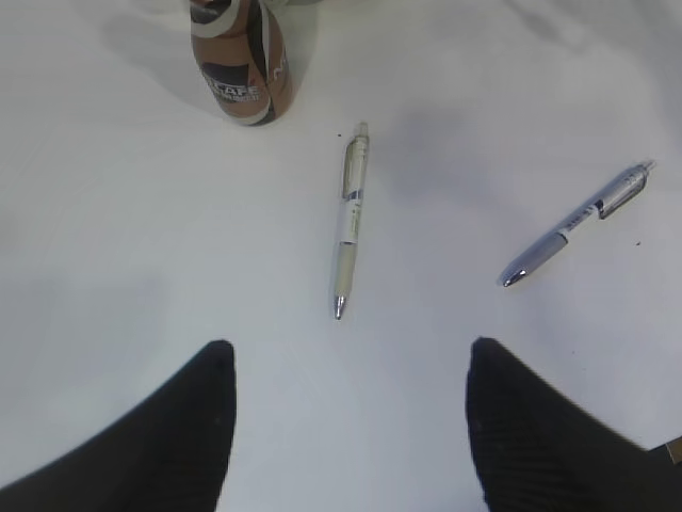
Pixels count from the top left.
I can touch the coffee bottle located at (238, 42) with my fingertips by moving 63 millimeters left, 70 millimeters up and 220 millimeters forward.
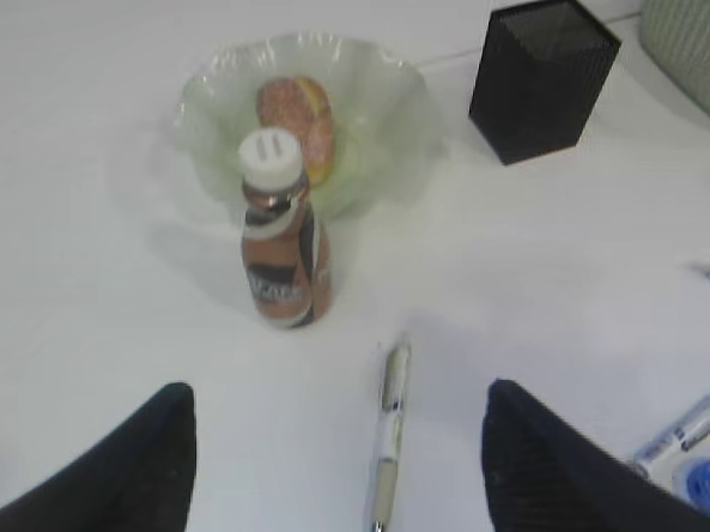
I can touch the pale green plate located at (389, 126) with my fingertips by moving 50 millimeters right, 3 millimeters up and 427 millimeters forward.
